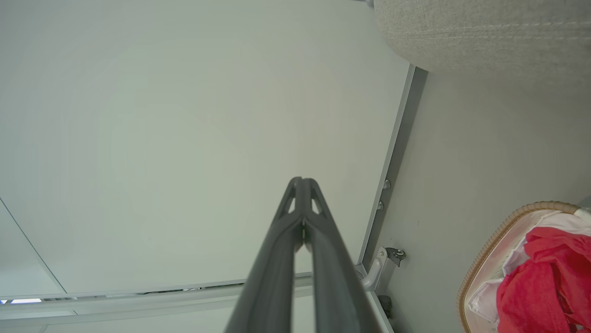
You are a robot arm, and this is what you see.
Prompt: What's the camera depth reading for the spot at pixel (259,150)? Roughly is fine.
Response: ~671 mm

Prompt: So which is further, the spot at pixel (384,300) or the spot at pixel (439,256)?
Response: the spot at pixel (384,300)

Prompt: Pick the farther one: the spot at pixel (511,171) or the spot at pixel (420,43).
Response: the spot at pixel (511,171)

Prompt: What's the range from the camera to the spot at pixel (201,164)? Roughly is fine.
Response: ~629 mm

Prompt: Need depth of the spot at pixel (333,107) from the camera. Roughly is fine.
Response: ~627 mm

